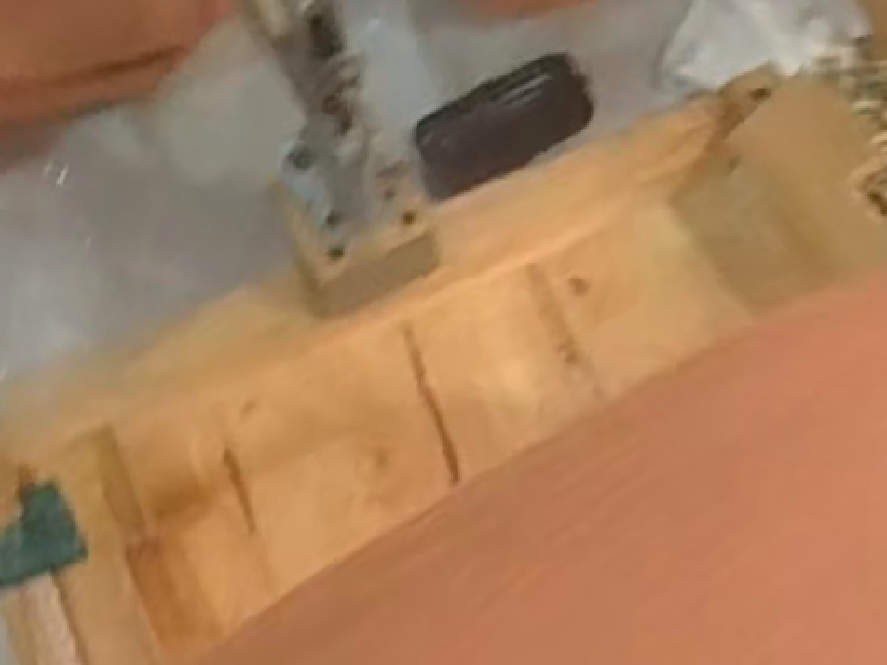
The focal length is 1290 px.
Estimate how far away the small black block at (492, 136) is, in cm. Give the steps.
Edge pixels: (419, 165), (589, 85)
Actual size ≈ 11.4 cm
Apparent size = √((589 − 419)² + (165 − 85)²) = 188 px
Distance from the camera = focal length × actual size / apparent size = 1290 × 11.4 / 188 = 78.2 cm
